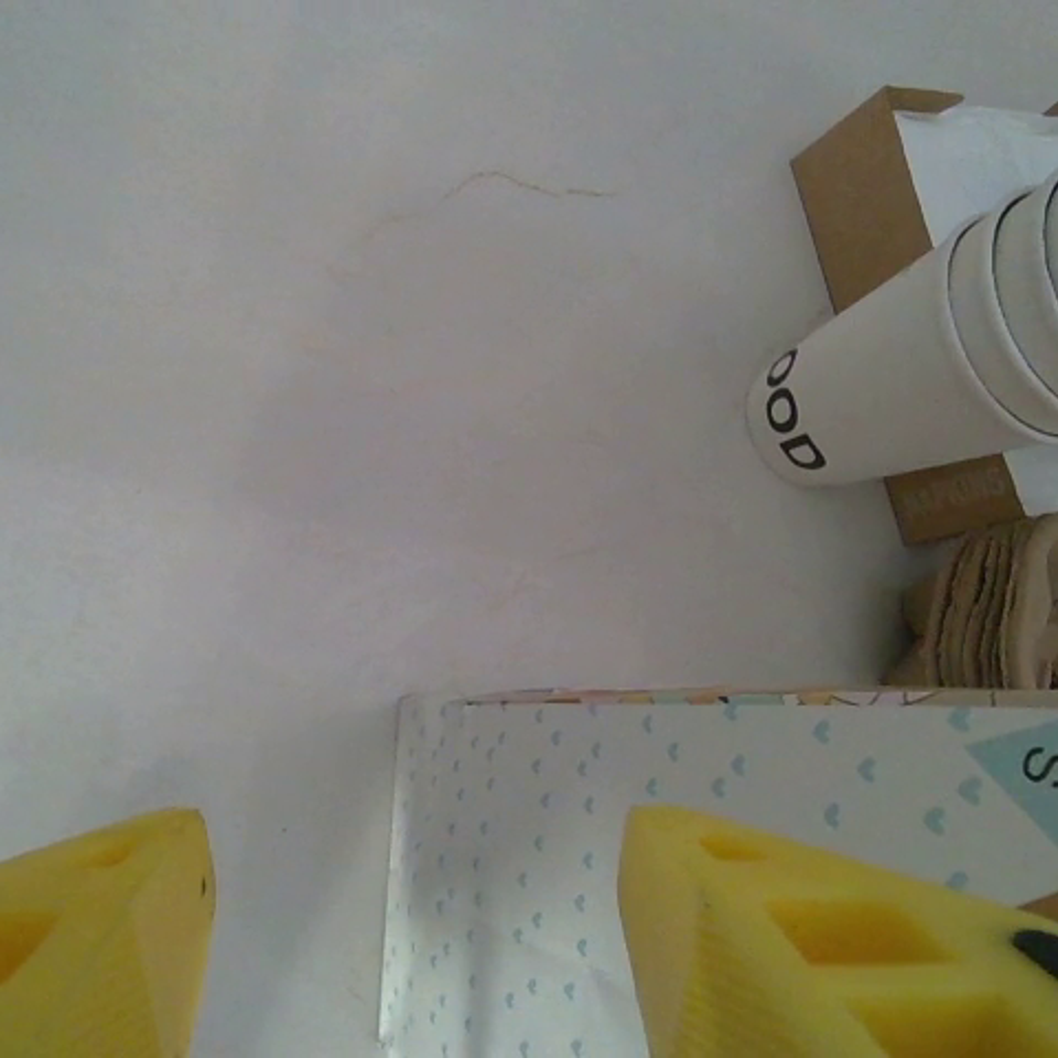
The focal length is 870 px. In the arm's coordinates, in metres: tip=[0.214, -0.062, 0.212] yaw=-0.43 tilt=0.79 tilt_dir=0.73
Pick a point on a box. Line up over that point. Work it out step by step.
Box: at (873, 219)
Where the gripper would land: (181, 796)
Gap right in the picture ≈ 0.296 m
Gap up in the picture ≈ 0.250 m
Picture right, in the arm's axes = (cos(yaw), sin(yaw)) = (cos(-0.43), sin(-0.43)) = (0.909, -0.417)
Picture up, in the arm's axes = (-sin(yaw), cos(yaw)) = (0.417, 0.909)
Move = gap right × picture right + gap up × picture up = 0.296 × (0.909, -0.417) + 0.250 × (0.417, 0.909) = (0.373, 0.104) m
New position = tip + move = (0.214, -0.062) + (0.373, 0.104) = (0.587, 0.042) m
Length of the move = √(0.373² + 0.104²) = 0.387 m
Lined up to begin with (within 0.02 m)? 0.387 ≥ 0.02, so no
